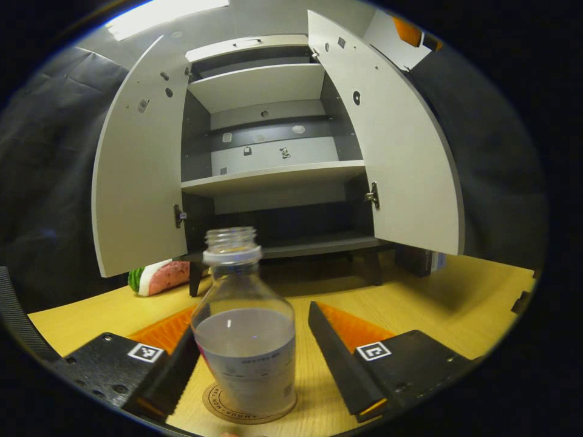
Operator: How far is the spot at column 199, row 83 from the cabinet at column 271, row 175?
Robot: 50.5 centimeters
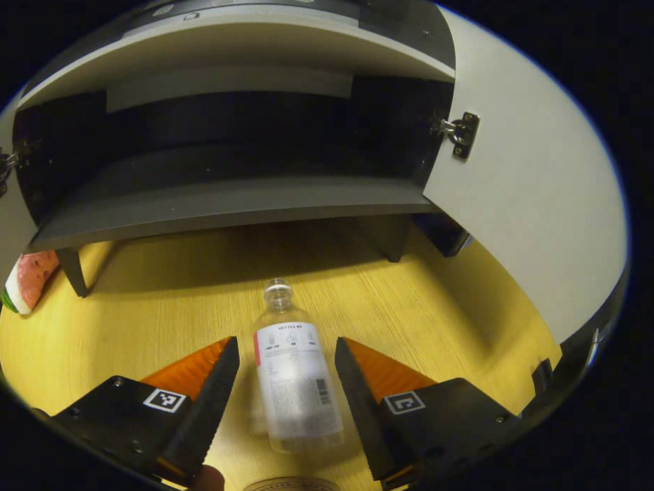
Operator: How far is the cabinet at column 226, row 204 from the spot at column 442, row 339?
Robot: 29.7 centimeters
